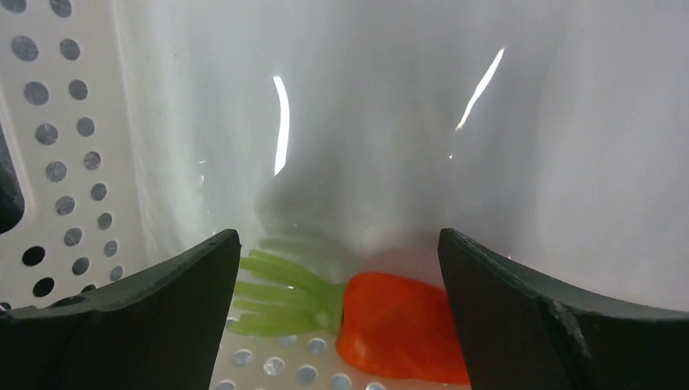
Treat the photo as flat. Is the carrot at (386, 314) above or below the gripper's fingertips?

Below

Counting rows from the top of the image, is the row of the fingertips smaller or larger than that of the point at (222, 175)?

Larger

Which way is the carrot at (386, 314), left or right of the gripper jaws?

Right

